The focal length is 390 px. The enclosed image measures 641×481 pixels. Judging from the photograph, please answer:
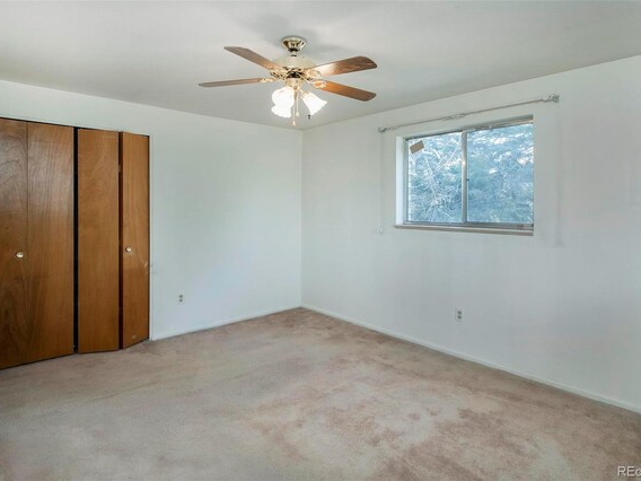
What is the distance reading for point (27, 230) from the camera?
333 centimetres

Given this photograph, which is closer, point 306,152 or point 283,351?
point 283,351

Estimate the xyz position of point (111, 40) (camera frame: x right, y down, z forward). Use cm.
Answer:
(-124, -119, 235)

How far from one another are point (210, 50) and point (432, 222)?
2499 millimetres

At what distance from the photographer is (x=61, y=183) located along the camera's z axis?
3.48 meters

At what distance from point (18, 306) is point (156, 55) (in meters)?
2.39

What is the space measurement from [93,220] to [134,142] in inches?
33.1

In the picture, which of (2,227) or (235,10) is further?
(2,227)

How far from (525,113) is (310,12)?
199 centimetres

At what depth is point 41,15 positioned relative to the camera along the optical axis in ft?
6.80

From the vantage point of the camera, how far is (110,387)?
294cm

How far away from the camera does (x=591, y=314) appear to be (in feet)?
9.00

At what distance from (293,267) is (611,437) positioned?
12.3ft

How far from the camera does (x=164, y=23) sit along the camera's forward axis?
212 centimetres

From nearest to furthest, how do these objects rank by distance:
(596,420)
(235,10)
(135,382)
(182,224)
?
(235,10)
(596,420)
(135,382)
(182,224)

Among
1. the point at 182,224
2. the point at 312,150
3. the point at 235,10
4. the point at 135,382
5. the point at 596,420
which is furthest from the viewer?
the point at 312,150

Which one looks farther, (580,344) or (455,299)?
(455,299)

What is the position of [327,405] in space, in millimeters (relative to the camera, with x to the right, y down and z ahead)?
(52, 1125, 2648)

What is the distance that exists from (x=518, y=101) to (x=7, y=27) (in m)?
3.44

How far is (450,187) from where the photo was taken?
3.69 m

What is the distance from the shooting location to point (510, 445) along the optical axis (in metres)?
2.18

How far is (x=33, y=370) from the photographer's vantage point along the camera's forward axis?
10.7 feet

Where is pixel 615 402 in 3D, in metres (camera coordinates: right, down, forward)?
(2.04, 1.12, 2.64)
